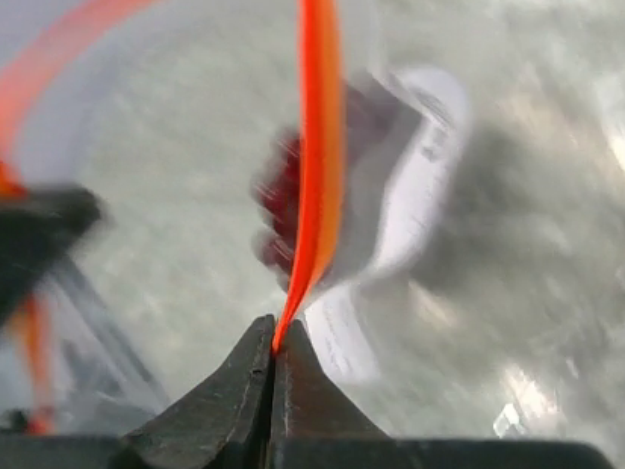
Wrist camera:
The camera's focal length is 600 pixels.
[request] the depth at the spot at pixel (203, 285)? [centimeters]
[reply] 51.8
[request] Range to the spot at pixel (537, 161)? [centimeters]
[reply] 35.2
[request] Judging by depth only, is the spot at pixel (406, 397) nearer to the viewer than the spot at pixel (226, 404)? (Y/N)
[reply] N.
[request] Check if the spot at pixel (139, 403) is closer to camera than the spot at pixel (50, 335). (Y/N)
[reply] Y.
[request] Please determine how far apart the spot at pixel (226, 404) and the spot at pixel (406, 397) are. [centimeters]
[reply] 32.2
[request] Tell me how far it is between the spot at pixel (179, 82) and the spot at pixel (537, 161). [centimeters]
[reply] 34.5
